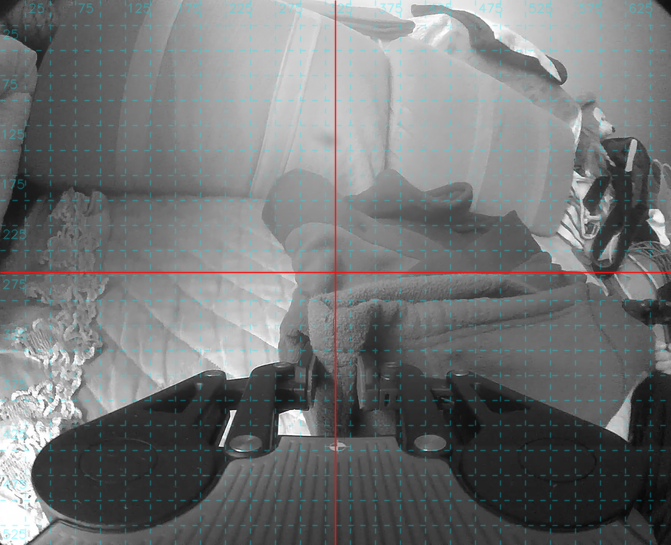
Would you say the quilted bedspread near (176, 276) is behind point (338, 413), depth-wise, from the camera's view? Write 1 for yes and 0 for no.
1
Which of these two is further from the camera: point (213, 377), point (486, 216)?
Point (486, 216)
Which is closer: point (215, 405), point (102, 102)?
Point (215, 405)
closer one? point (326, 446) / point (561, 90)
Point (326, 446)
